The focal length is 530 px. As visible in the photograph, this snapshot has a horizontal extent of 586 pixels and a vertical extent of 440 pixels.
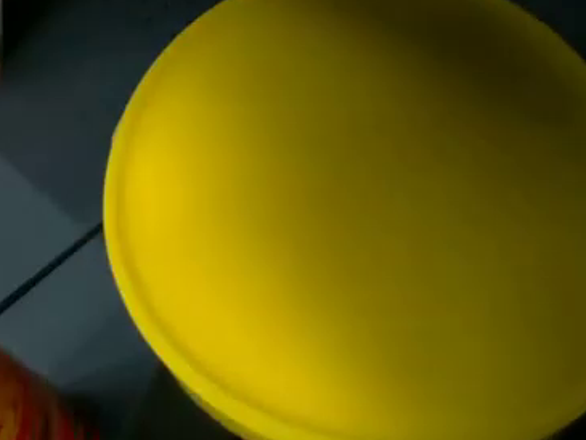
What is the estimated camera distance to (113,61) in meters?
0.43

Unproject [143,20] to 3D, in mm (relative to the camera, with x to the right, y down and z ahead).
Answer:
(-121, -162, 445)

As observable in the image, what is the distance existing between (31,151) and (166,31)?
0.14m

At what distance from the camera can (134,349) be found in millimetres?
303

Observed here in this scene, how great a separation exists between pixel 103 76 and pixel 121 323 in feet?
0.68

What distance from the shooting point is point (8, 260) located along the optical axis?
0.33 m

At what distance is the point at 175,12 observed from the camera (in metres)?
0.41

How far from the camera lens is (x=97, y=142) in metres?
0.38

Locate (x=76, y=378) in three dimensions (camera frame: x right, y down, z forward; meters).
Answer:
(-0.119, 0.088, 0.292)

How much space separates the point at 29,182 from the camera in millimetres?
362

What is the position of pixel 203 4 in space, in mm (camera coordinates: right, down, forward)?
(-61, -148, 376)

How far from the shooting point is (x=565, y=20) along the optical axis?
0.729 feet

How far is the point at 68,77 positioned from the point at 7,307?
0.19 metres

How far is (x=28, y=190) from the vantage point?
1.177 feet

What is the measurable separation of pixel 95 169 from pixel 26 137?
0.192 ft

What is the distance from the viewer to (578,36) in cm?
22.2

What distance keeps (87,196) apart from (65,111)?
0.08m
